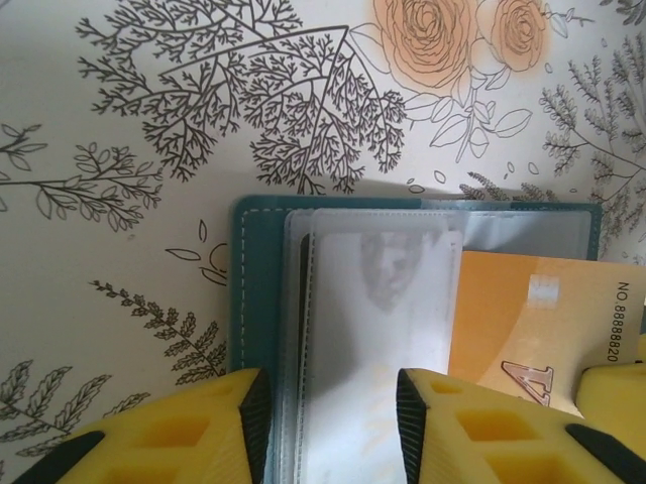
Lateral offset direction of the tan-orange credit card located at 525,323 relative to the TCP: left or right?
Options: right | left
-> right
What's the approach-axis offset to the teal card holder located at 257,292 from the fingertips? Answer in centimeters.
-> 1.2 centimeters.
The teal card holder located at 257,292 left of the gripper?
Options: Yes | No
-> Yes
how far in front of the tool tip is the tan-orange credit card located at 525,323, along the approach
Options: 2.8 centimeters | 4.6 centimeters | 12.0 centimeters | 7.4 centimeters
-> 2.8 centimeters
